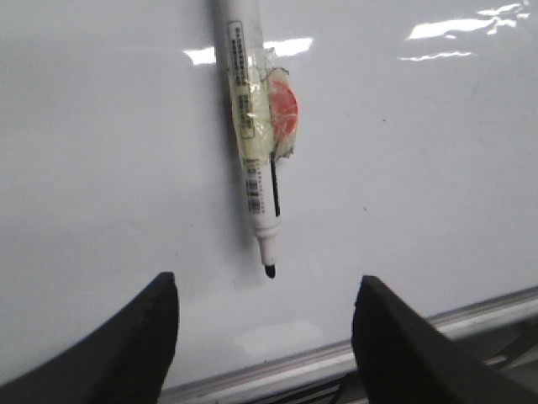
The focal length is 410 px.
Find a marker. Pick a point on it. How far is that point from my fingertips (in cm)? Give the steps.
Where the fingertips would meet: at (268, 303), depth ≈ 11.6 cm
Marker: at (239, 14), depth ≈ 15.7 cm
Ahead = object depth − fingertip depth = 15.7 − 11.6 = 4.1 cm
Right of the fingertips ≈ -1.1 cm
Down from the fingertips ≈ -9.7 cm
Distance = √(ahead² + right² + down²) = √(4.1² + (-1.1)² + (-9.7)²) = 10.6 cm
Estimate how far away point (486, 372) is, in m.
0.07
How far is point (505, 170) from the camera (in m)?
0.23
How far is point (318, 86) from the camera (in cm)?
19.3
